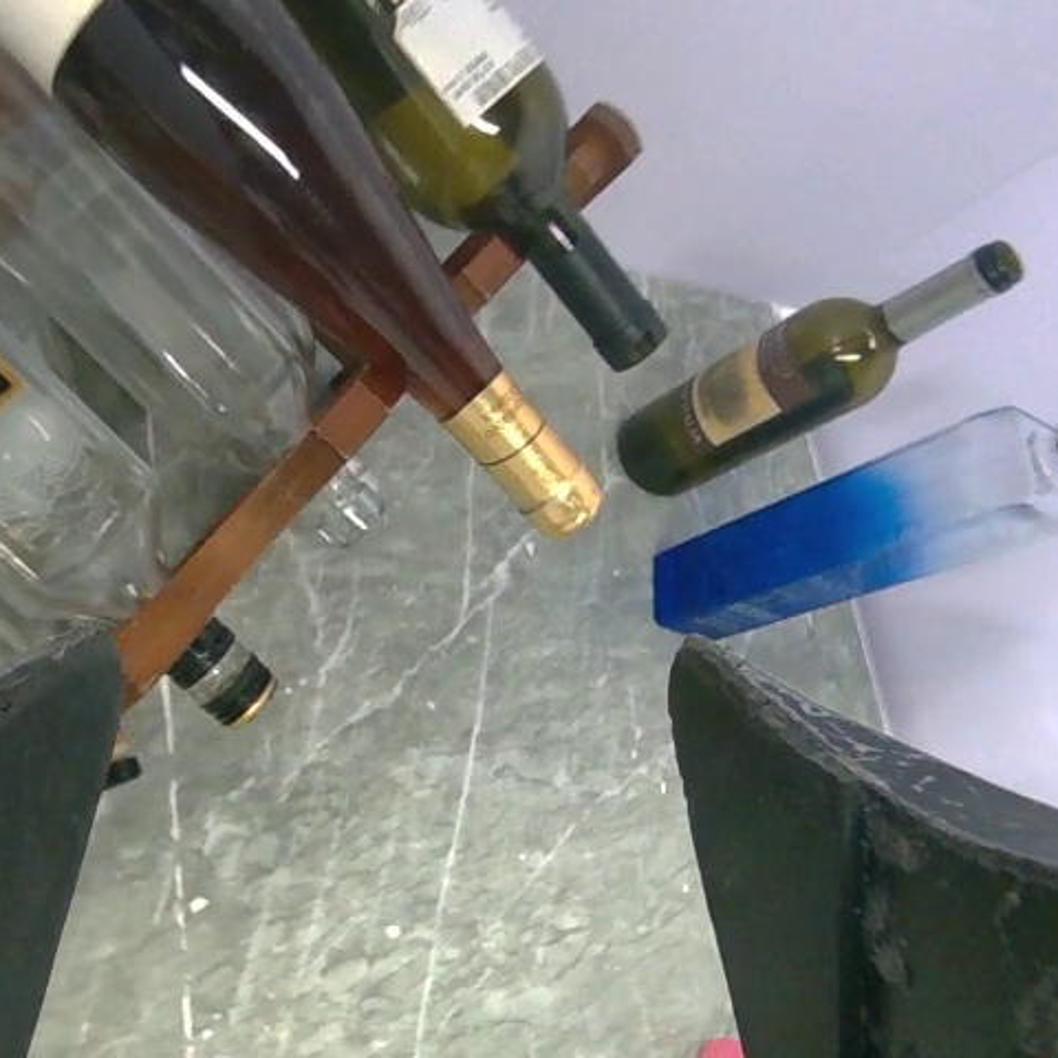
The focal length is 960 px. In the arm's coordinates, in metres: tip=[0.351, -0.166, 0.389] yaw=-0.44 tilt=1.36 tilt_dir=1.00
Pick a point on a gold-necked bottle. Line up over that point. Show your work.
Gold-necked bottle: at (272, 175)
Going straight down, the gripper lands at: (10, 858)
Gap right in the image ≈ -0.001 m
Gap up in the image ≈ 0.171 m
Image right, in the arm's axes = (cos(yaw), sin(yaw)) = (cos(-0.44), sin(-0.44)) = (0.905, -0.426)
Image up, in the arm's axes = (-sin(yaw), cos(yaw)) = (0.426, 0.905)
Move = gap right * image right + gap up * image up = -0.001 * (0.905, -0.426) + 0.171 * (0.426, 0.905) = (0.072, 0.155) m
Target = tip + move = (0.351, -0.166) + (0.072, 0.155) = (0.423, -0.011) m
Distance to move = sqrt(0.072^2 + 0.155^2) = 0.171 m
Lined up to begin with (within 0.02 m)? 0.171 >= 0.02, so no
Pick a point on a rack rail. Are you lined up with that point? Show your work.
Rack rail: at (250, 519)
Going straight down, the gripper lands at: (10, 858)
Gap right in the image ≈ 0.018 m
Gap up in the image ≈ 0.079 m
Image right, in the arm's axes = (cos(yaw), sin(yaw)) = (cos(-0.44), sin(-0.44)) = (0.905, -0.426)
Image up, in the arm's axes = (-sin(yaw), cos(yaw)) = (0.426, 0.905)
Move = gap right * image right + gap up * image up = 0.018 * (0.905, -0.426) + 0.079 * (0.426, 0.905) = (0.050, 0.064) m
Target = tip + move = (0.351, -0.166) + (0.050, 0.064) = (0.401, -0.102) m
Distance to move = sqrt(0.050^2 + 0.064^2) = 0.081 m
Lined up (within 0.02 m)? 0.081 >= 0.02, so no
